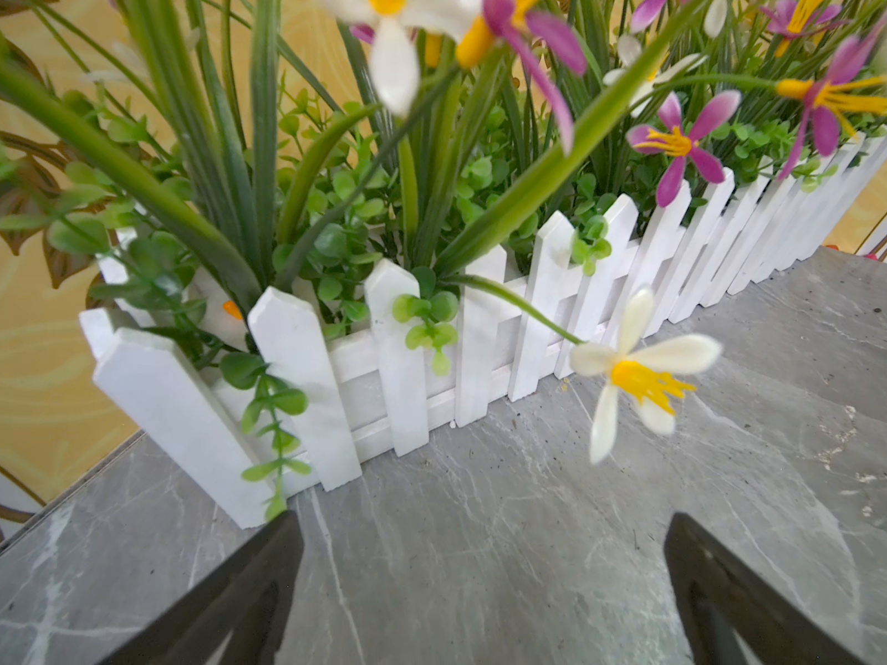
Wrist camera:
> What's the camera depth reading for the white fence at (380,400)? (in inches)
6.8
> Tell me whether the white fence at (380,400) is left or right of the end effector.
left
